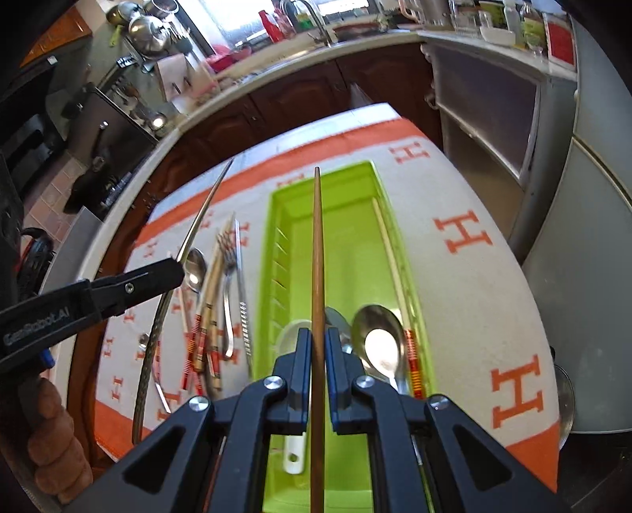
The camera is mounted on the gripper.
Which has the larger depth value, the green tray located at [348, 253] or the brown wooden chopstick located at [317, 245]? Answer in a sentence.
My answer is the green tray.
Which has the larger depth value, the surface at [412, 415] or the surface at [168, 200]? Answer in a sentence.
My answer is the surface at [168, 200].
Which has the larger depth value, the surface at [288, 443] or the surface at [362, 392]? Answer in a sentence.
My answer is the surface at [288, 443].
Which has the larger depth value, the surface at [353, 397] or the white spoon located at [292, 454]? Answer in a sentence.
My answer is the white spoon located at [292, 454].
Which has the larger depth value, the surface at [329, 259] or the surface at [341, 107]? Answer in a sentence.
My answer is the surface at [341, 107].
